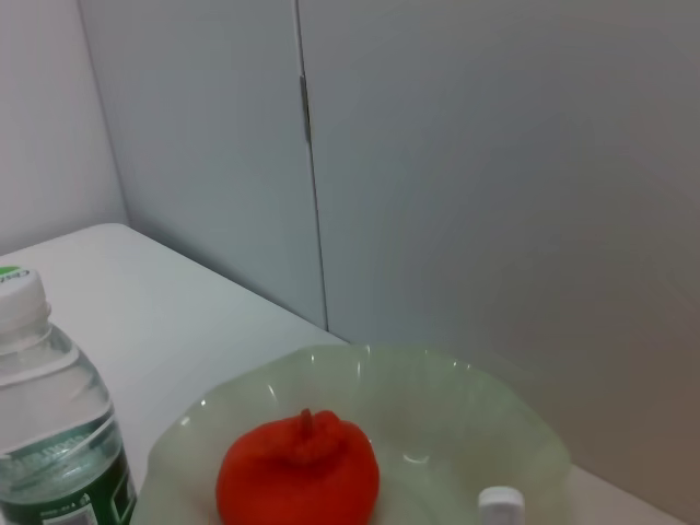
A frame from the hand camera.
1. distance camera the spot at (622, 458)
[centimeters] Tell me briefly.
The distance between the lens and the spot at (622, 458) is 36.5 centimeters.
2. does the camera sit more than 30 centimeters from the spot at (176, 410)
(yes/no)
yes
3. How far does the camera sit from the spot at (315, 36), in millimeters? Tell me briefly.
Measured from the camera, the spot at (315, 36) is 429 millimeters away.
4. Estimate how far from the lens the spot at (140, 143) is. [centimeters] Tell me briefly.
In camera coordinates, the spot at (140, 143) has a depth of 71.6 centimeters.
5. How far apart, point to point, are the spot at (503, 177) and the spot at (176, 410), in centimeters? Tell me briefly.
As the crow flies, the spot at (503, 177) to the spot at (176, 410) is 28.5 centimeters.
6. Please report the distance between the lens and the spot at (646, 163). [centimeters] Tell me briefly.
In camera coordinates, the spot at (646, 163) has a depth of 29.3 centimeters.
